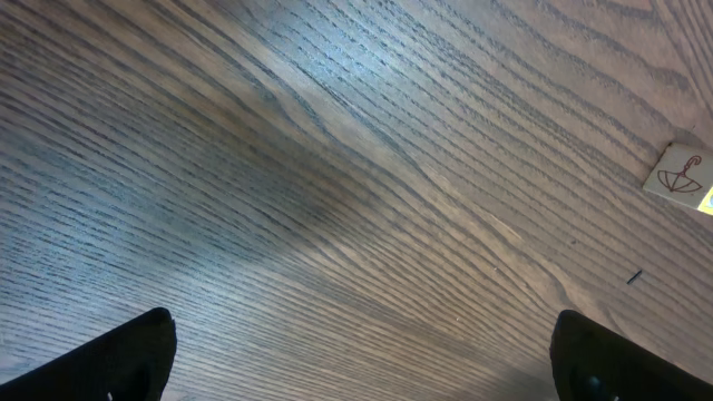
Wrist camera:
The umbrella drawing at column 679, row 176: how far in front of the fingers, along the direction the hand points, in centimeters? Roughly 11.5 cm ahead of the tips.
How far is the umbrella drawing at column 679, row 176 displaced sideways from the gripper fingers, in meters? 0.180 m to the right, roughly.
